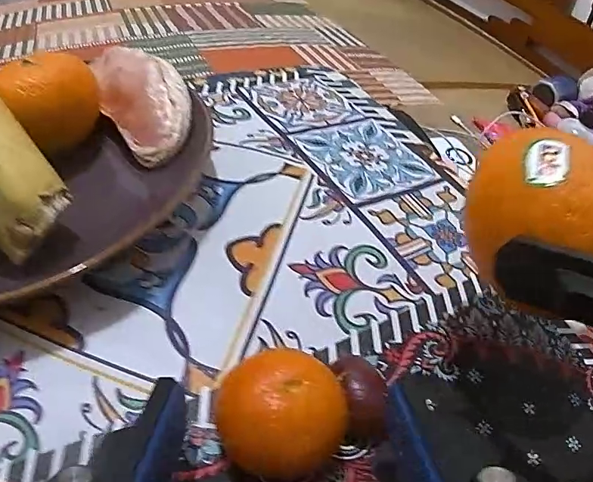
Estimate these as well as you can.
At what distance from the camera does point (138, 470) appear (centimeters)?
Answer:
7.5 centimeters.
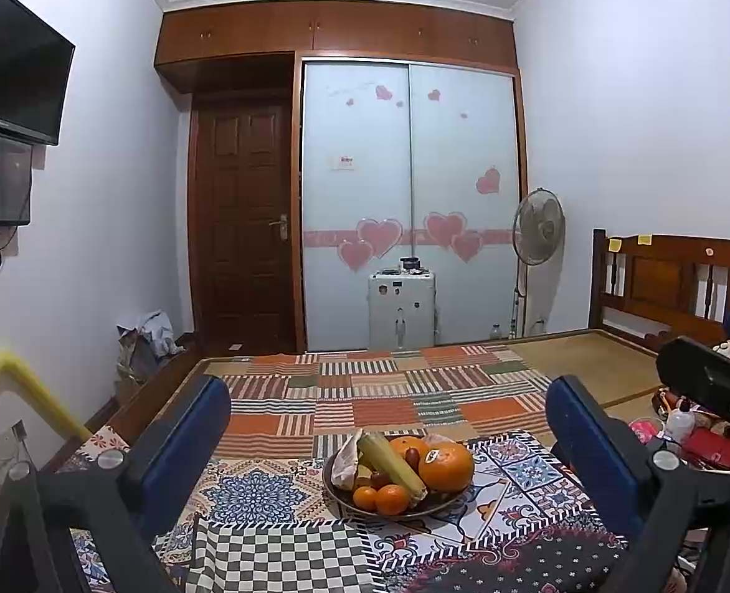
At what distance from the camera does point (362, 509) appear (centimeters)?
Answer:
39.6 centimeters.
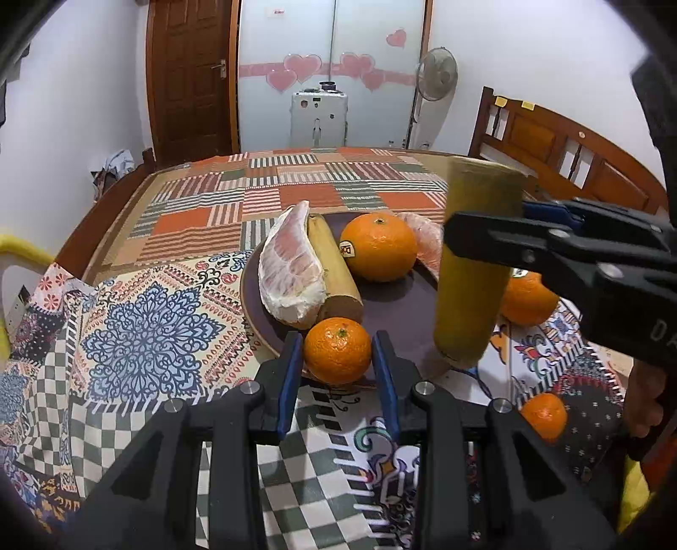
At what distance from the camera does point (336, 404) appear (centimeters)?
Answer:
14.5 centimeters.
